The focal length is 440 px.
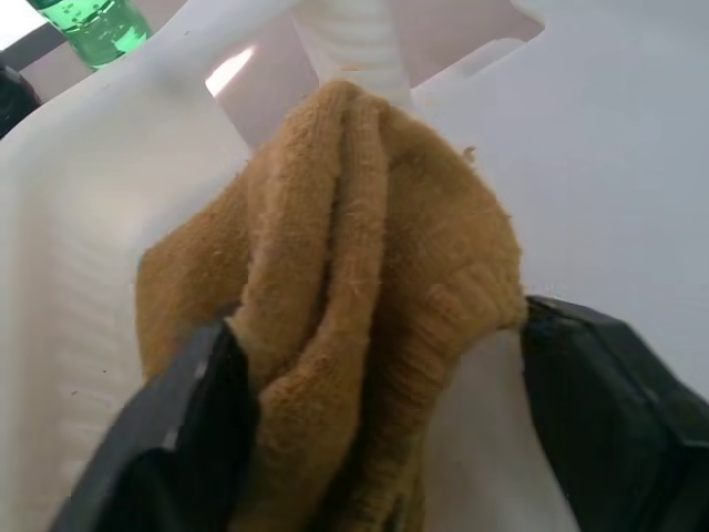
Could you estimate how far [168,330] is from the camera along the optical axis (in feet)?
0.310

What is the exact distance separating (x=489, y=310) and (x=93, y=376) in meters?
0.096

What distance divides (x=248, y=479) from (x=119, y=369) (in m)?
0.066

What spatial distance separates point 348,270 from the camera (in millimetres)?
70

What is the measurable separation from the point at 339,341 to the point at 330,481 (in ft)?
0.078

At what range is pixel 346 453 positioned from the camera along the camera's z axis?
7.0cm

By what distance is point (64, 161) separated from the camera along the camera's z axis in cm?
13.1

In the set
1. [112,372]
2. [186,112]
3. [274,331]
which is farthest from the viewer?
[186,112]

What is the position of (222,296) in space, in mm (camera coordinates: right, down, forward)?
(-26, 7, 91)

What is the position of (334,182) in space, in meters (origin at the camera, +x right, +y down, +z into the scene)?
(-0.002, -0.014, 0.074)

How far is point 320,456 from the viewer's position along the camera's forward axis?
67 millimetres

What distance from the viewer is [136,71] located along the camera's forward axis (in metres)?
0.128

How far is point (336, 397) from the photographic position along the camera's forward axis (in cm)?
6.5

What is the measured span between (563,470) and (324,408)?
0.141ft

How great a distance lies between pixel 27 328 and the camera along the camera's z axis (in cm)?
10.1

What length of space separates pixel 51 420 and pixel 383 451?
7.3cm

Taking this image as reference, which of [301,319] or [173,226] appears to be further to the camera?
[173,226]

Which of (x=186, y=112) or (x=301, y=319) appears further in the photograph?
(x=186, y=112)

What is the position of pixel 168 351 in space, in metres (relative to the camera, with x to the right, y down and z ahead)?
(-0.038, 0.018, 0.091)

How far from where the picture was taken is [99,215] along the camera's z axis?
13.0cm

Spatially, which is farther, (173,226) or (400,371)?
(173,226)

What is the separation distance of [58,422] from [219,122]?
10.3cm

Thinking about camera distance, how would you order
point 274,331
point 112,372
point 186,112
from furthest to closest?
point 186,112 > point 112,372 > point 274,331
